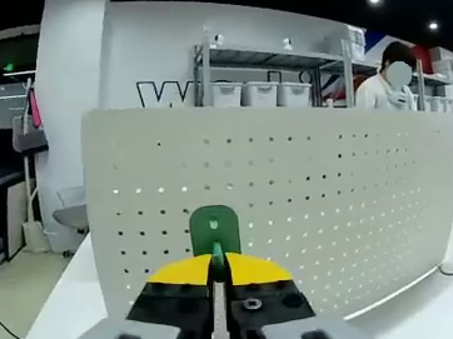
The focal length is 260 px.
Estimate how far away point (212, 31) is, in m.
2.81
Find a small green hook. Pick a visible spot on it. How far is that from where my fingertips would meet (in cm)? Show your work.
Where the fingertips would meet: at (208, 233), depth: about 12.4 cm
Small green hook: at (214, 230), depth: about 12.5 cm
Ahead = object depth - fingertip depth = 12.5 - 12.4 = 0.1 cm
Right of the fingertips: about 0.3 cm
Down from the fingertips: about -0.1 cm
Total distance = sqrt(ahead^2 + right^2 + down^2) = sqrt(0.1^2 + 0.3^2 + (-0.1)^2) = 0.3 cm
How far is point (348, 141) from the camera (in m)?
0.33
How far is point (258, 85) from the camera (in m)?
2.28
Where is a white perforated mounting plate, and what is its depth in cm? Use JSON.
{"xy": [307, 188], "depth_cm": 31.7}
